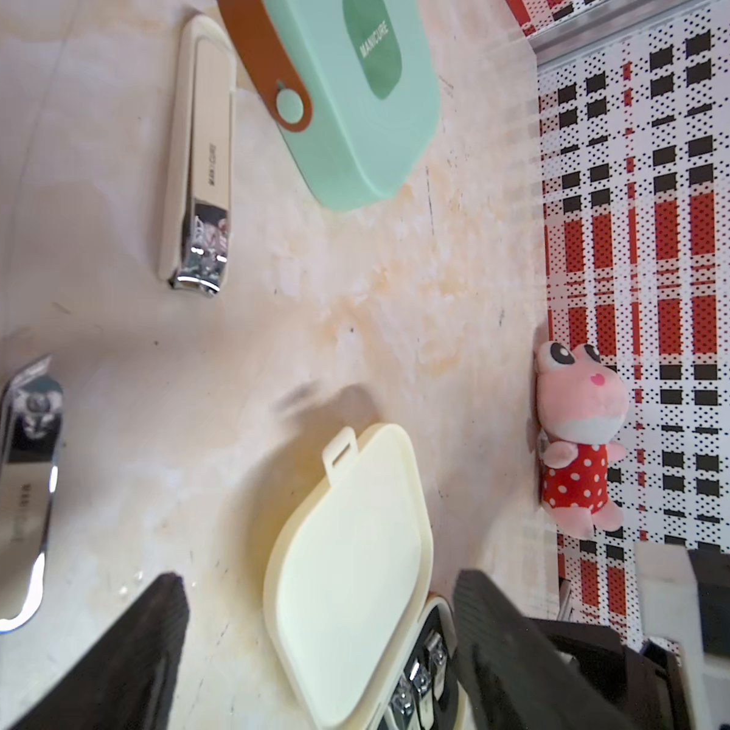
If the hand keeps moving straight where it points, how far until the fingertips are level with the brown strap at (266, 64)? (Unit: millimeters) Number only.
117
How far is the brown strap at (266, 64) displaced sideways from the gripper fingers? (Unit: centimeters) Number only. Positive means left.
+2
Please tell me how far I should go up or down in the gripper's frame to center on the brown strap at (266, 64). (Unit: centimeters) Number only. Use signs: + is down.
-11
